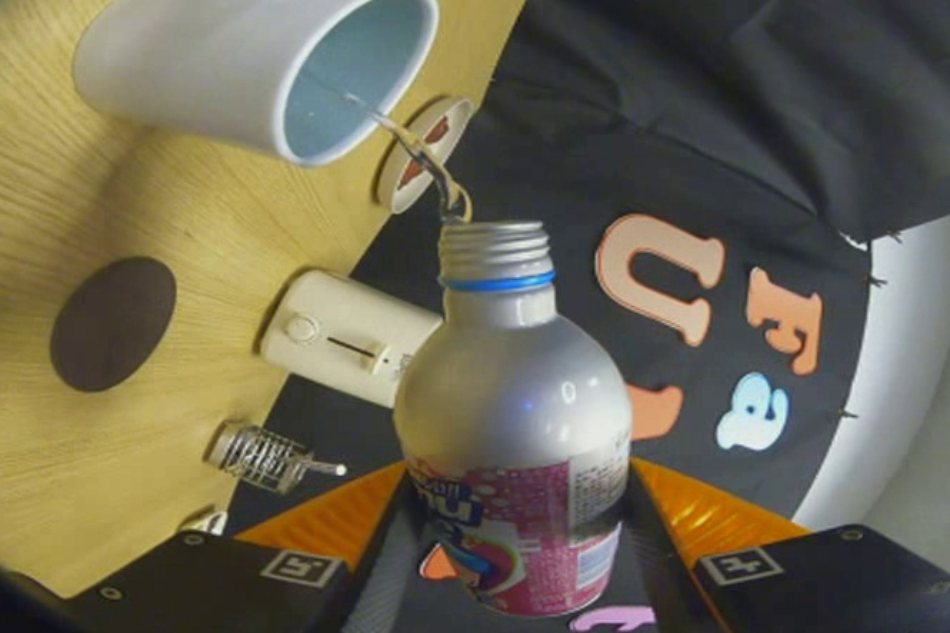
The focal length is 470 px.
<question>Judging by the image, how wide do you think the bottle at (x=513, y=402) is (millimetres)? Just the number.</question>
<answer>59</answer>
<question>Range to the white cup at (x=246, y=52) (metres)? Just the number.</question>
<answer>0.084</answer>
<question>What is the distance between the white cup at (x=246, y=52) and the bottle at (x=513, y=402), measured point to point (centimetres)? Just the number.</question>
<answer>11.5</answer>
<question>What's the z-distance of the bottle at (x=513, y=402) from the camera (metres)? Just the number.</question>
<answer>0.100</answer>
